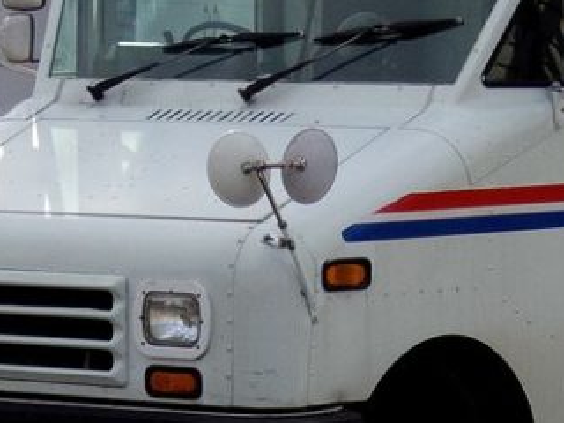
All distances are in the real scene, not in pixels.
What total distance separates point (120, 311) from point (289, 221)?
1.85 feet

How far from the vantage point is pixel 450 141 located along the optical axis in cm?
849

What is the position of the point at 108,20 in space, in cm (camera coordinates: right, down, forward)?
(-60, -66, 948)

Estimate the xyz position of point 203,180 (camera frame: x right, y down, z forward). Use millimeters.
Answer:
(-237, -93, 8343)

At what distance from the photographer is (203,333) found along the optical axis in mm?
7987

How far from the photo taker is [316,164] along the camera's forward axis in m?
7.95

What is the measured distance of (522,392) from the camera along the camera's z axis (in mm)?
8700

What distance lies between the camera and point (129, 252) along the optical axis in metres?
8.11

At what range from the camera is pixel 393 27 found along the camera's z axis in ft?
29.1

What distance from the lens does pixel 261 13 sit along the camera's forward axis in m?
9.15

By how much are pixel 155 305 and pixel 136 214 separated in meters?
0.33

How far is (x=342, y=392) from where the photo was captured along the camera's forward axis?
26.5 ft

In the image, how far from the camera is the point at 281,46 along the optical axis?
909cm

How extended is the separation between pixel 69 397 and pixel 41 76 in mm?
1705

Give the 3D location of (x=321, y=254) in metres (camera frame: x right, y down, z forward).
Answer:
(0.11, 0.12, 8.02)
